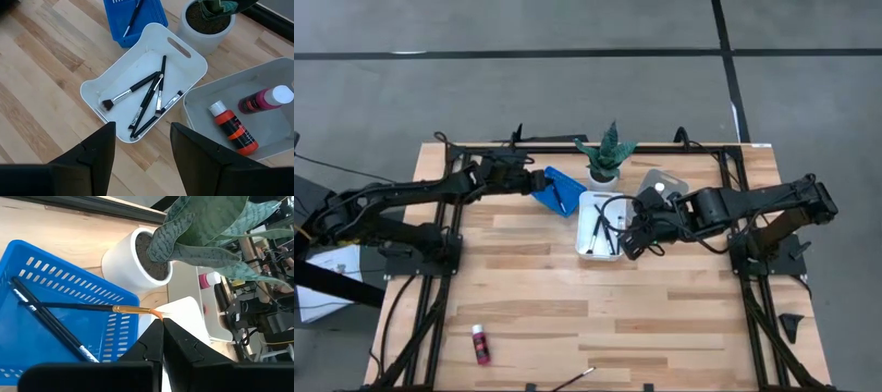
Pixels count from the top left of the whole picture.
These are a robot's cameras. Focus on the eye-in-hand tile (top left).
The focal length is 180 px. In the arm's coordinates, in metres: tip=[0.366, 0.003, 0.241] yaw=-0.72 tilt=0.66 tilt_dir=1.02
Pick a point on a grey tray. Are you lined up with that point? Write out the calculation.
Grey tray: at (284, 144)
Spot straight below the gripper: (149, 144)
Error right in the picture ≈ 0.229 m
Error up in the picture ≈ -0.003 m
Picture right, in the arm's axes = (cos(yaw), sin(yaw)) = (cos(-0.72), sin(-0.72)) = (0.752, -0.659)
Picture up, in the arm's axes = (-sin(yaw), cos(yaw)) = (0.659, 0.752)
Move = error right · picture right + error up · picture up = 0.229 · (0.752, -0.659) + (-0.003) · (0.659, 0.752) = (0.170, -0.153) m
Target = tip + move = (0.366, 0.003) + (0.170, -0.153) = (0.536, -0.150) m
Length of the move = √(0.170² + (-0.153)²) = 0.229 m
Lined up (within 0.02 m)? 0.229 ≥ 0.02, so no
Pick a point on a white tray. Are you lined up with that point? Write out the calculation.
White tray: at (95, 89)
Spot straight below the gripper: (149, 144)
Error right in the picture ≈ -0.102 m
Error up in the picture ≈ 0.104 m
Picture right, in the arm's axes = (cos(yaw), sin(yaw)) = (cos(-0.72), sin(-0.72)) = (0.752, -0.659)
Picture up, in the arm's axes = (-sin(yaw), cos(yaw)) = (0.659, 0.752)
Move = error right · picture right + error up · picture up = -0.102 · (0.752, -0.659) + 0.104 · (0.659, 0.752) = (-0.008, 0.145) m
Target = tip + move = (0.366, 0.003) + (-0.008, 0.145) = (0.358, 0.148) m
Length of the move = √((-0.008)² + 0.145²) = 0.145 m
Lined up (within 0.02 m)? 0.145 ≥ 0.02, so no
